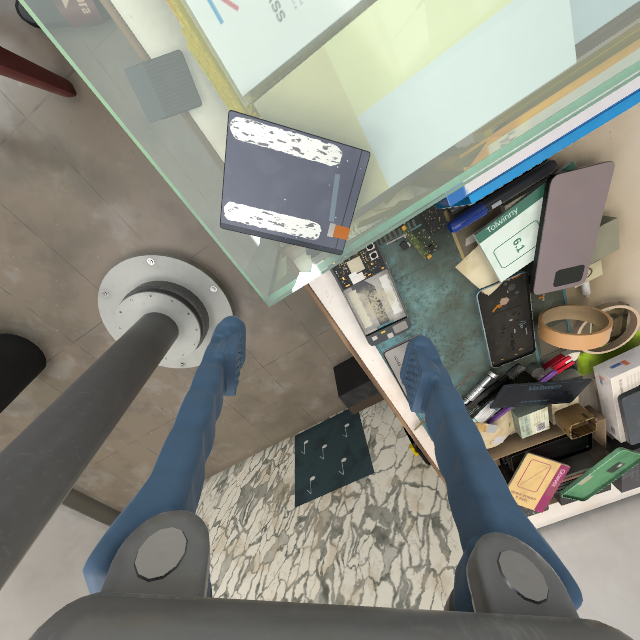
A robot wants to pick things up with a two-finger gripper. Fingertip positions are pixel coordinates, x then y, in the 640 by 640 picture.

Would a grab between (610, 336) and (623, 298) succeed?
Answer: No

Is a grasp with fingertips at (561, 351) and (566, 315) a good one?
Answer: Yes

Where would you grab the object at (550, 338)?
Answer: [[551, 350], [609, 309]]

